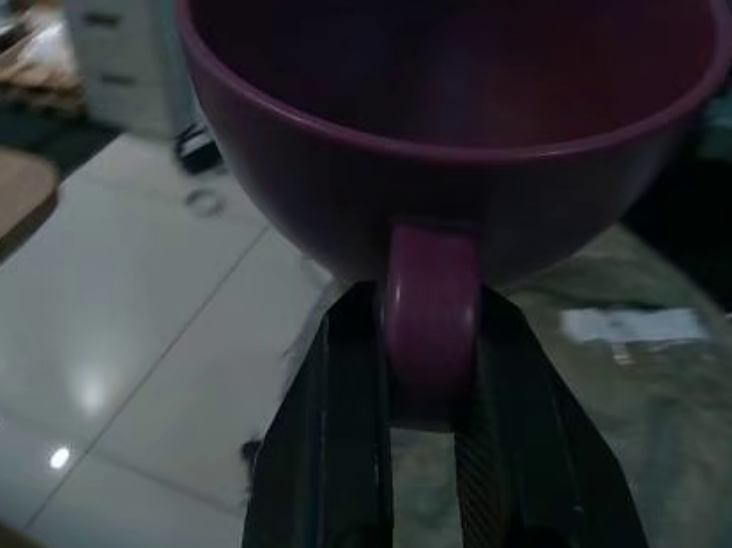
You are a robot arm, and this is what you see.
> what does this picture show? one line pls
A dark two-jaw gripper holding a purple-maroon cup by the handle, with a white tiled floor and a grey-green surface behind it.
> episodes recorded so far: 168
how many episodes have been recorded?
168 episodes
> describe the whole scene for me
A dark gripper holds a purple-maroon cup by its handle, close to the camera. Below it is a mottled grey-green surface with a pale, label-like strip on it. To the left are shiny white floor tiles with light reflections, a pale drawer unit and the edge of something brown.
> Compare the maroon cup near (453, 85) with the spot at (282, 144): which one is closer to the camera?
the spot at (282, 144)
